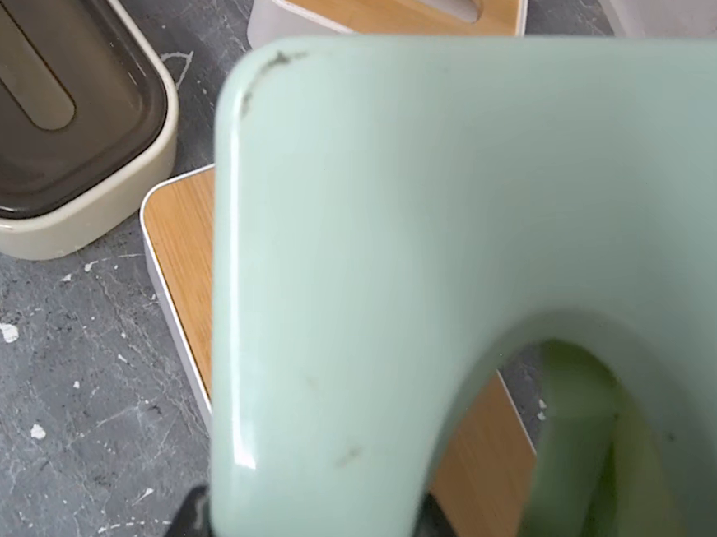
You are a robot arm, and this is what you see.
As the crow flies, the point at (330,234) to the green box at (540,218) is 0.032 metres.
In the depth comparison of the green box at (540,218) and the point at (49,85), the closer one is the green box at (540,218).
From the viewpoint of this photo, the point at (20,35) is 0.257 metres away.
The camera's distance to the point at (137,511) comes out to 0.301 metres.
